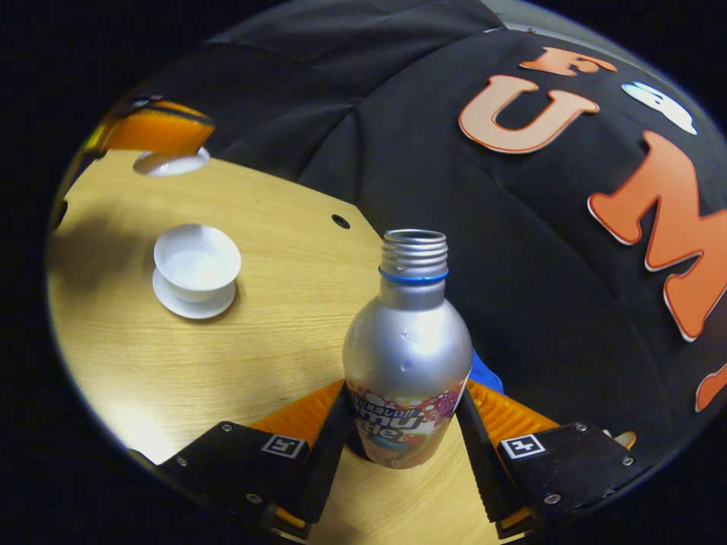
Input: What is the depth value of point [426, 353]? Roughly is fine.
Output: Its depth is about 0.08 m.
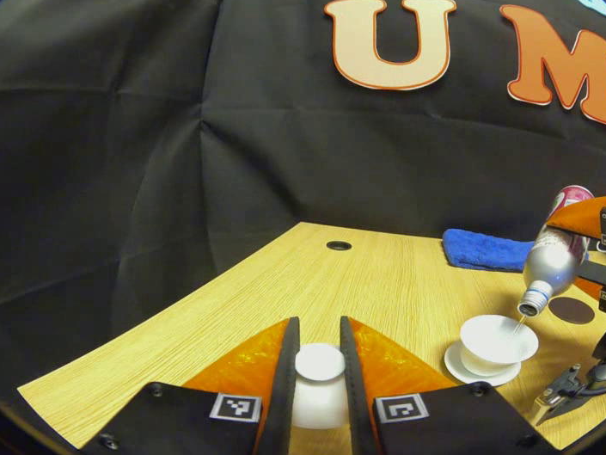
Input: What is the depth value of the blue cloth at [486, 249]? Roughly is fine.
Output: Its depth is about 0.51 m.
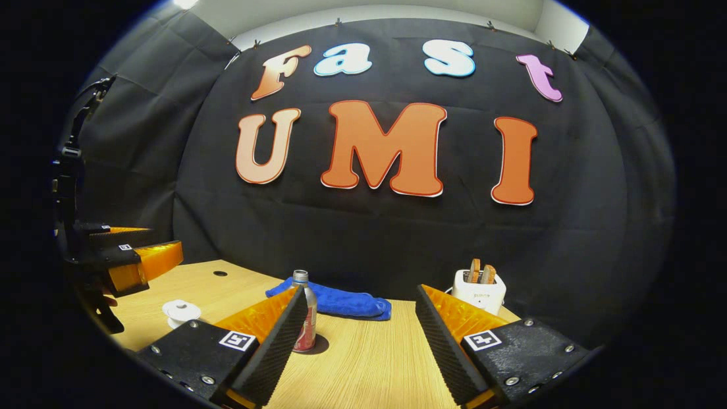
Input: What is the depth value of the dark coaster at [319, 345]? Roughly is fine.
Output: Its depth is about 0.30 m.
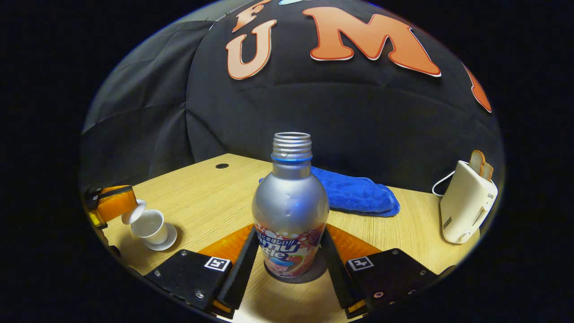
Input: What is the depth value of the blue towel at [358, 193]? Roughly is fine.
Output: Its depth is about 0.28 m.
